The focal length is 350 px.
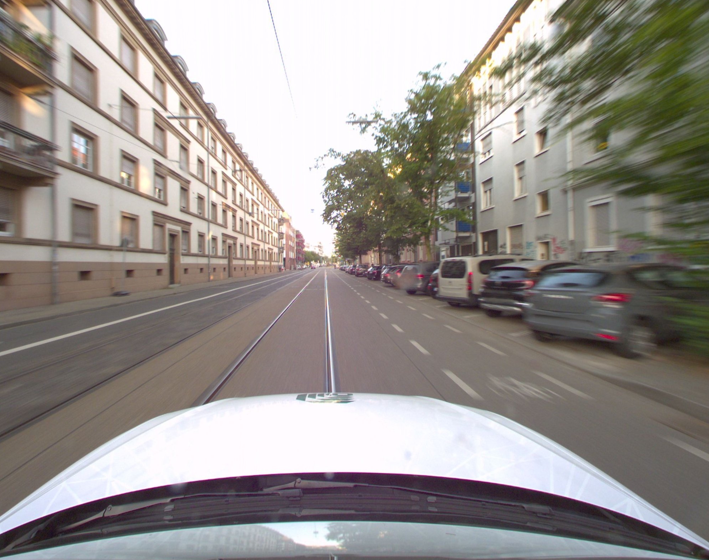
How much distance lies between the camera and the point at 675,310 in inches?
226

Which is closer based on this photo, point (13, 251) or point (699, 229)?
point (699, 229)

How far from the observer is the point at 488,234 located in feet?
78.5

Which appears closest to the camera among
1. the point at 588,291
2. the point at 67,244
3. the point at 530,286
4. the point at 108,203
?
the point at 588,291

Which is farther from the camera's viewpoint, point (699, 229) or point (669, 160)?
point (699, 229)

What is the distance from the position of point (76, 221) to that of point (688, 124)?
60.4 ft

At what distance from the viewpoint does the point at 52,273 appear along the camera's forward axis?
480 inches

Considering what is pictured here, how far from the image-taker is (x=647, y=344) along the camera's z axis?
6089 millimetres

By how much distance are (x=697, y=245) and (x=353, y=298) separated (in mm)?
11318

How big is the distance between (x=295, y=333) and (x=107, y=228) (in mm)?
13932

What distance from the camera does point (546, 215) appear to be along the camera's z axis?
1755 cm

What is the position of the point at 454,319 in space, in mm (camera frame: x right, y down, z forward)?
(2694, 1047, 10052)

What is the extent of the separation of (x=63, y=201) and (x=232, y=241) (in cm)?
2511

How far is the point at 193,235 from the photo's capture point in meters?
26.4

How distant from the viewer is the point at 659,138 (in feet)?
16.1

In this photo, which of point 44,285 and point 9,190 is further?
point 44,285

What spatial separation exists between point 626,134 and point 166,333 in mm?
8668

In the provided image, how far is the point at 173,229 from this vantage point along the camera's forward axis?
2273 centimetres

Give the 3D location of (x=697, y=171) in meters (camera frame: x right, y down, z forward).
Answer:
(4.86, -1.56, 5.43)

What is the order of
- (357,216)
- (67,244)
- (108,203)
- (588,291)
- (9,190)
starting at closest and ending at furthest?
(588,291) < (9,190) < (67,244) < (108,203) < (357,216)

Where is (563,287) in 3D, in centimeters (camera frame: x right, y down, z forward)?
(356, 11, 643)

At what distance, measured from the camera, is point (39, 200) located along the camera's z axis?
11532mm

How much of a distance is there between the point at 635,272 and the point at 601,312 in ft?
3.81
